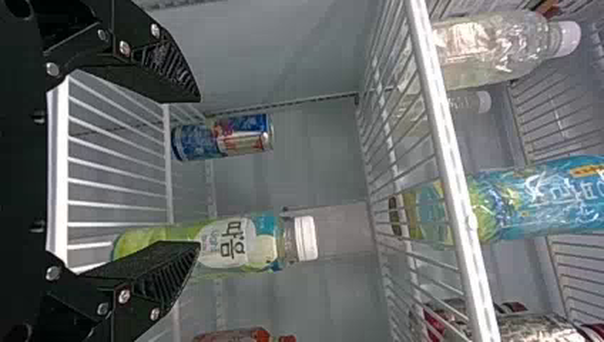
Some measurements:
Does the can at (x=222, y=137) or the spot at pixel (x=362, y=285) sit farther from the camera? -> the spot at pixel (x=362, y=285)
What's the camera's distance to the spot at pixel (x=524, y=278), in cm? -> 52.7 cm
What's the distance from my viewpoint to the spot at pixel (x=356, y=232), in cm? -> 53.0 cm
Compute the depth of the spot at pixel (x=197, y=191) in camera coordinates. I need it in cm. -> 54.0 cm
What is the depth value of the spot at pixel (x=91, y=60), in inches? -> 4.6 in
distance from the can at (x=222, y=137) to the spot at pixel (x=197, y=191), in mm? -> 176 mm
